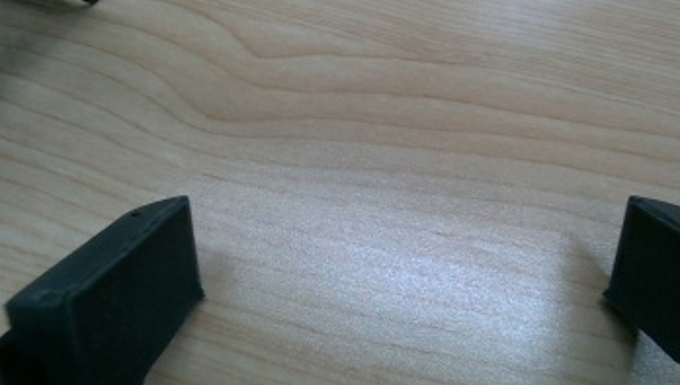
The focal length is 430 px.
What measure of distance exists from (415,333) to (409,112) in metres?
0.059

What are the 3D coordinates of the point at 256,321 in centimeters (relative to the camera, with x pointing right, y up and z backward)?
(-1.8, -2.9, -9.5)

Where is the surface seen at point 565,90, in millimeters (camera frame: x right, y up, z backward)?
(65, 29, -118)

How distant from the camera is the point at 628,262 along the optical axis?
7.8 cm

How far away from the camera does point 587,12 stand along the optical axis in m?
0.131

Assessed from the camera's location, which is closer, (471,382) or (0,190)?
(471,382)

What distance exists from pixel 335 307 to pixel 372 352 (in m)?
0.013

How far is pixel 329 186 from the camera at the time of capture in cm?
10.9

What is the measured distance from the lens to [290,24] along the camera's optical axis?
134 millimetres

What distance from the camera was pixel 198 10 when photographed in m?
0.139

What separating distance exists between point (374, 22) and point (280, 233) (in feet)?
0.244

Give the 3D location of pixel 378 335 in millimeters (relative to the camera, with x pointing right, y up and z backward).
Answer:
(8, -31, -92)

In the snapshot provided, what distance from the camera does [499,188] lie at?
106 mm

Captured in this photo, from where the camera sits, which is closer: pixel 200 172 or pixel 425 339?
pixel 425 339

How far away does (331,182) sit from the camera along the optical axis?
109mm

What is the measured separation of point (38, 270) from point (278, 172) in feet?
0.198

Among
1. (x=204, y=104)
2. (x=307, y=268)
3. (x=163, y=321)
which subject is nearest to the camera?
(x=163, y=321)

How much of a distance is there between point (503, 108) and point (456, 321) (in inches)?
2.39

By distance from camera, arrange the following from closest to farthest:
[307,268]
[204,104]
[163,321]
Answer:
[163,321], [307,268], [204,104]

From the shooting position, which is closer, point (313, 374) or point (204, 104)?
point (313, 374)

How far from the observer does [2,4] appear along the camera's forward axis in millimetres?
145

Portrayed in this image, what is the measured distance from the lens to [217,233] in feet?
0.344

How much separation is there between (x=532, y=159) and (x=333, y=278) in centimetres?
6.0
